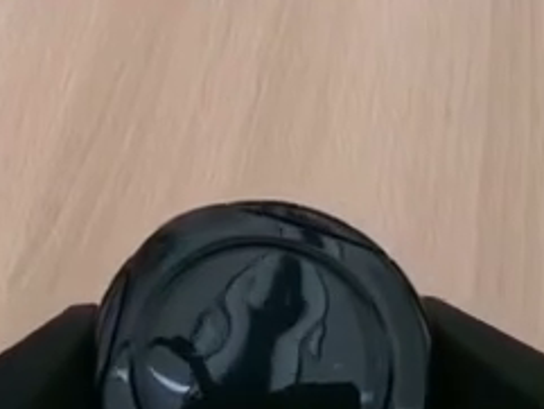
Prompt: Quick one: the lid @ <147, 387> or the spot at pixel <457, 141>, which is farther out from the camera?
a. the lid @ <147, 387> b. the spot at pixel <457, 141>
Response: b. the spot at pixel <457, 141>

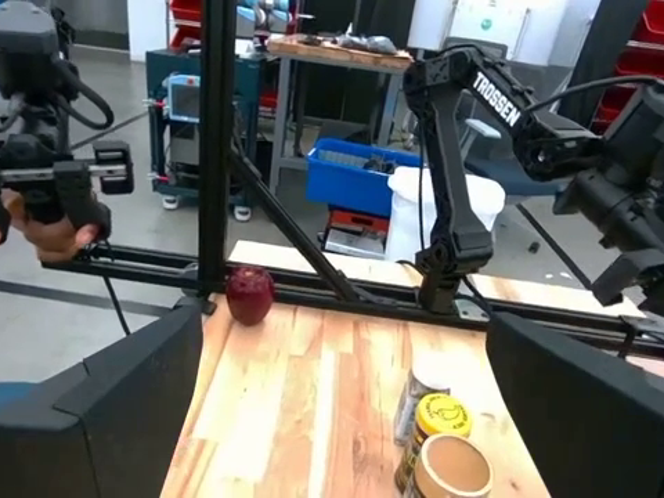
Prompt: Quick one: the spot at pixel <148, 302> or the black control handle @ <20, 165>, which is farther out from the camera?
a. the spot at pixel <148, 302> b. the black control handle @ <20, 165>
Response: a. the spot at pixel <148, 302>

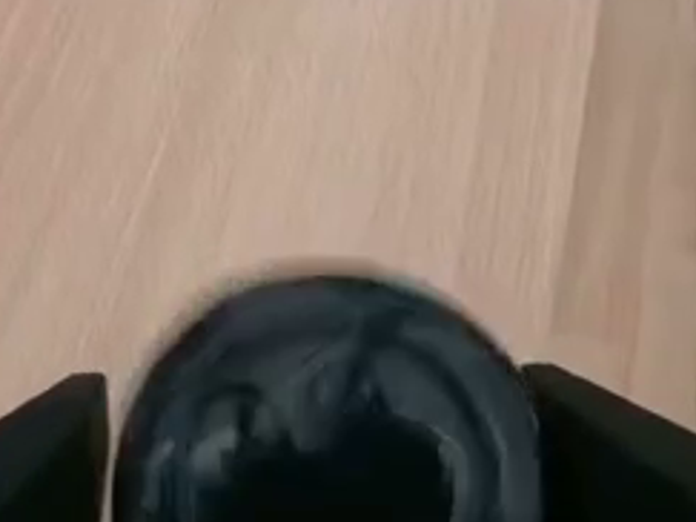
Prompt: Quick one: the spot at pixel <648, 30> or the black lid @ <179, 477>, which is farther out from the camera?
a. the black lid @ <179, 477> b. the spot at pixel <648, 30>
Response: b. the spot at pixel <648, 30>

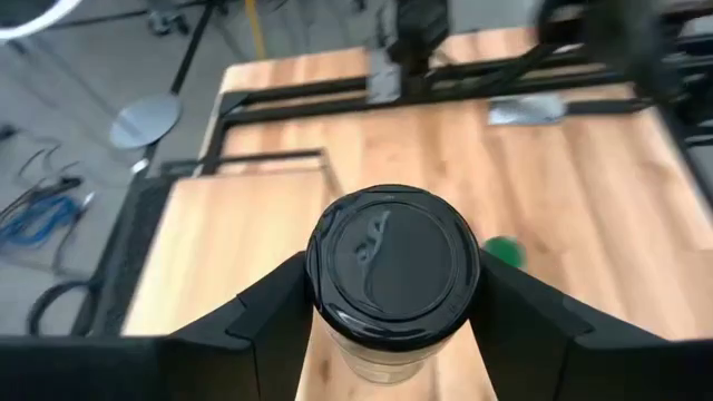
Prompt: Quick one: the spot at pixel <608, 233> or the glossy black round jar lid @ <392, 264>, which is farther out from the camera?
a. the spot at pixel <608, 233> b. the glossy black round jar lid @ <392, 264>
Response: a. the spot at pixel <608, 233>

